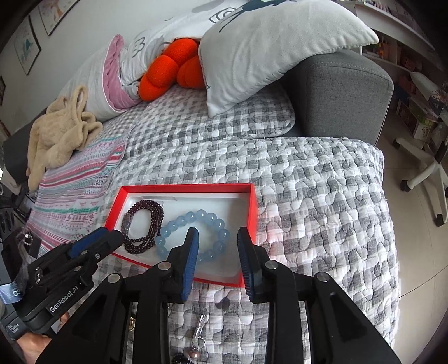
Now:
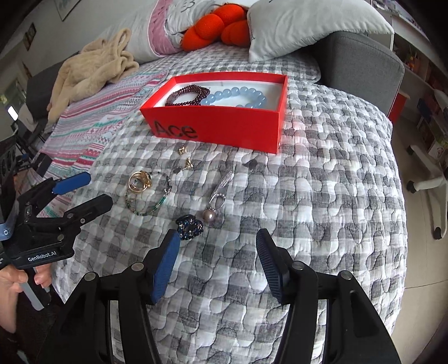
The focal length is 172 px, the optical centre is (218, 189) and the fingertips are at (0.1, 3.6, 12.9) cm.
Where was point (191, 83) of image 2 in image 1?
[142, 195]
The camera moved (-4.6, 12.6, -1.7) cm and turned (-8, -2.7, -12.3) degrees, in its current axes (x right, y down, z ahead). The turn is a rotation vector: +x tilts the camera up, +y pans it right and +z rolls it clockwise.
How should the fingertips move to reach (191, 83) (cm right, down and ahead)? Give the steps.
Same point in image 1: (142, 195)
Lens distortion: too large to triangulate
Depth by eye ~ 23.4 cm
Right of the camera ~ -4.4 cm
Down from the camera ~ -16.9 cm
Offset = (right, down, depth) - fingertips = (-4.4, -16.9, 23.4) - (0.1, 3.6, 12.9) = (-4.5, -20.5, 10.5) cm
Between the fingers? no
